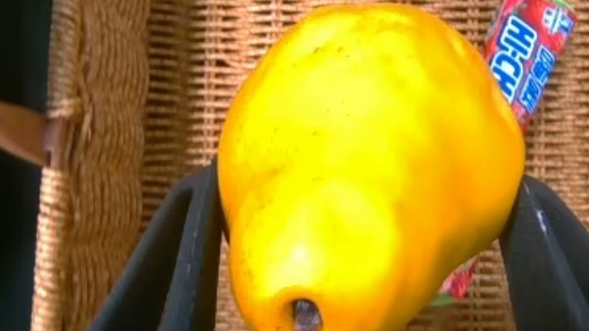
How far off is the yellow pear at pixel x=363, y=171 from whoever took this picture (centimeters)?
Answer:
8.7
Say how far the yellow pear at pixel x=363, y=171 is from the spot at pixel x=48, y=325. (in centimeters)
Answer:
13.1
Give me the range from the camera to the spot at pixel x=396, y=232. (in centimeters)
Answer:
8.4
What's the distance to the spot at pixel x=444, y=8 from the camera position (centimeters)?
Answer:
23.3
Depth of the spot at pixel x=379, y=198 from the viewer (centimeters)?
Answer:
8.5
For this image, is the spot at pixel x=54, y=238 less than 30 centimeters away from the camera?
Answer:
Yep
